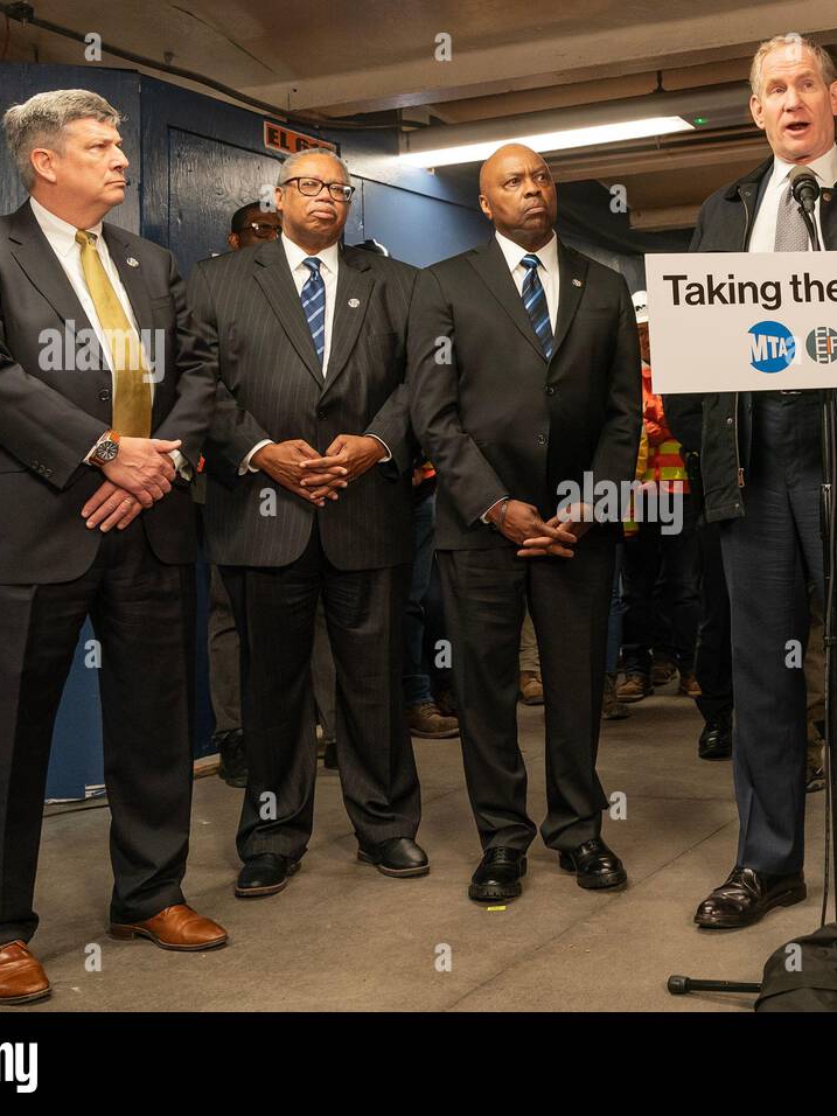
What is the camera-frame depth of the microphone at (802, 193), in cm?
255.5
